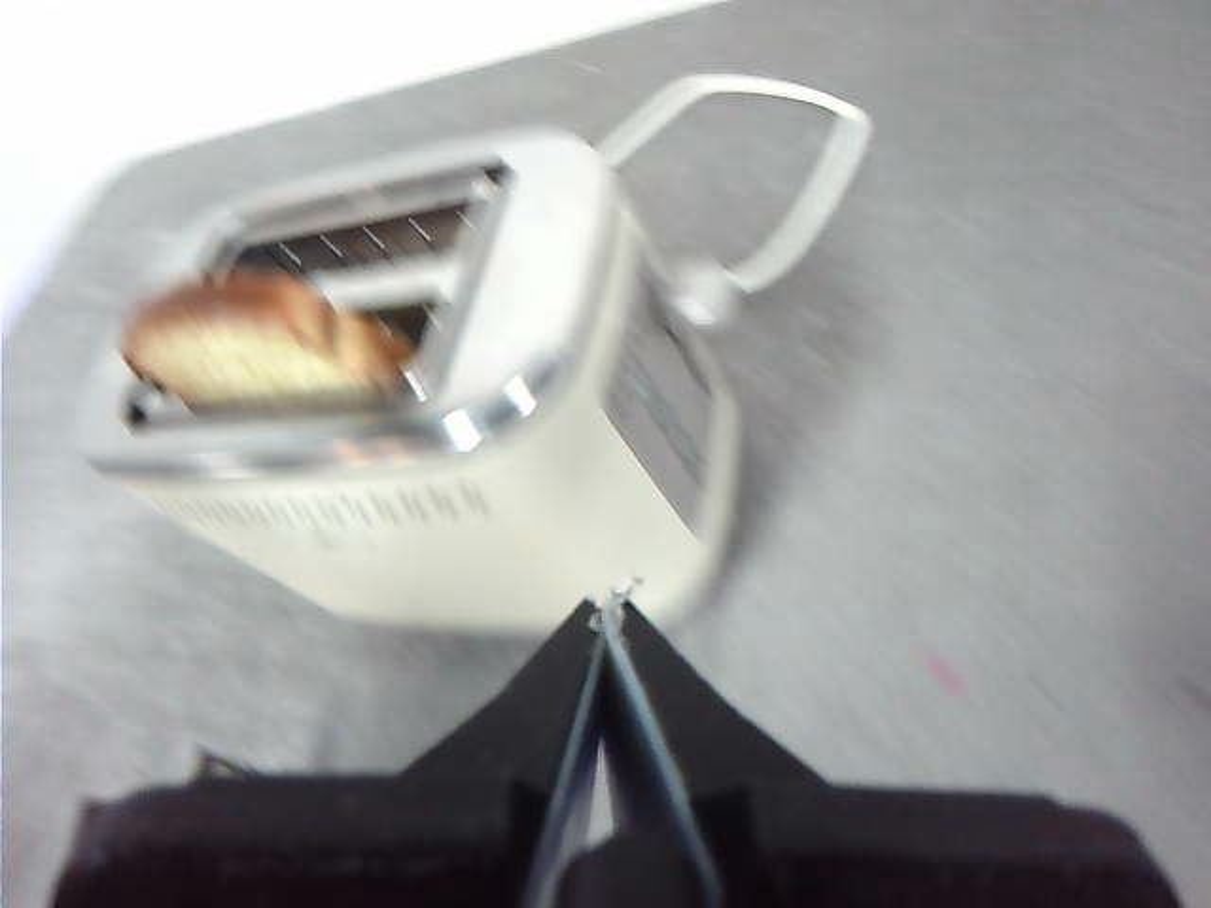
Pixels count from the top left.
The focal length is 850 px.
1. Give the true size of the slice along its longest axis.
Maybe 3.6 in.
